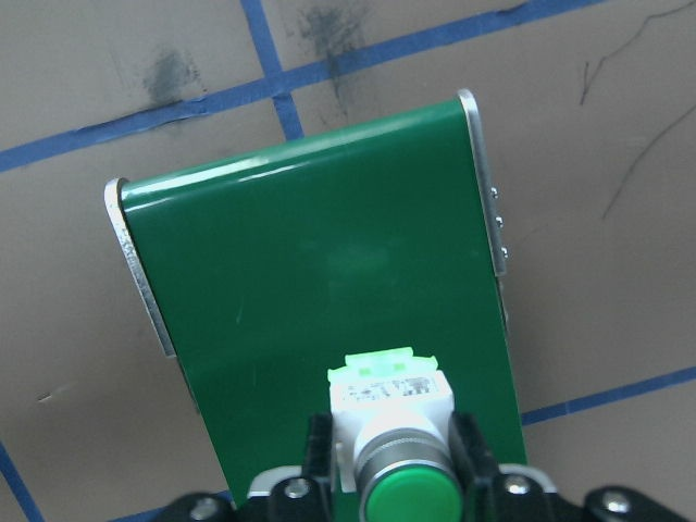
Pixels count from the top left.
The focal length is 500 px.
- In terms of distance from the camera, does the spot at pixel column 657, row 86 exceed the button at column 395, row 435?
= yes
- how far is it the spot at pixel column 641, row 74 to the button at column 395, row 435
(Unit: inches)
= 9.9
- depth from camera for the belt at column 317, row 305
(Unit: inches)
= 8.9
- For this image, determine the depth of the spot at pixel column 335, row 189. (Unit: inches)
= 8.4
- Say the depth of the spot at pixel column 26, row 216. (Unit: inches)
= 11.0
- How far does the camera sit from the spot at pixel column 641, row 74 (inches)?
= 10.9
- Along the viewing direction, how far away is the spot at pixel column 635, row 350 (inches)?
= 12.7
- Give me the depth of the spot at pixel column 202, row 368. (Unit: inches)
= 9.1
